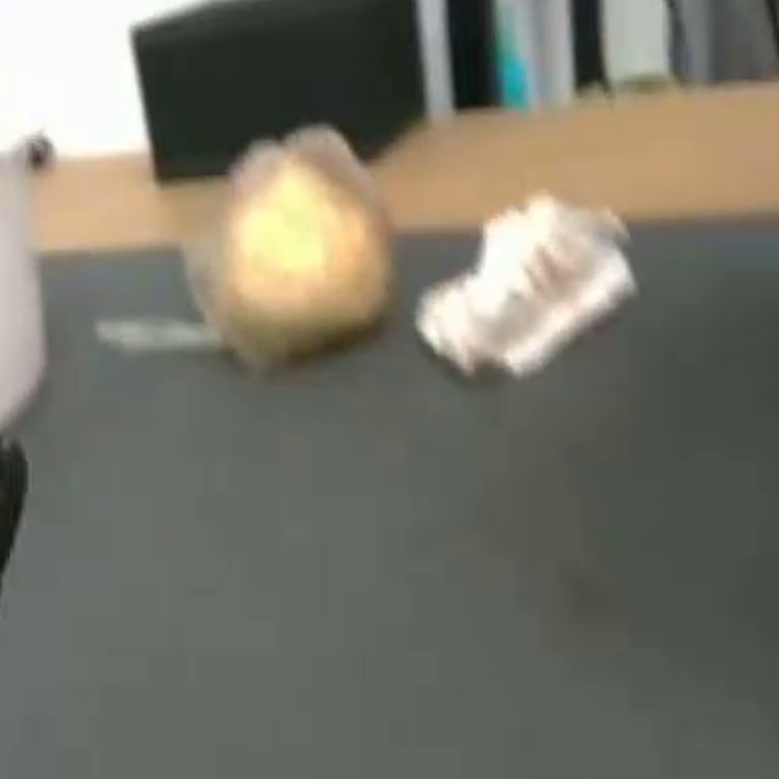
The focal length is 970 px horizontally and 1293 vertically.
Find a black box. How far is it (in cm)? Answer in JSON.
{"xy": [247, 66], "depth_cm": 72.5}
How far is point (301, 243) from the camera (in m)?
0.41
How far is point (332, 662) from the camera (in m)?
0.27
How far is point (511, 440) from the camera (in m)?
0.35
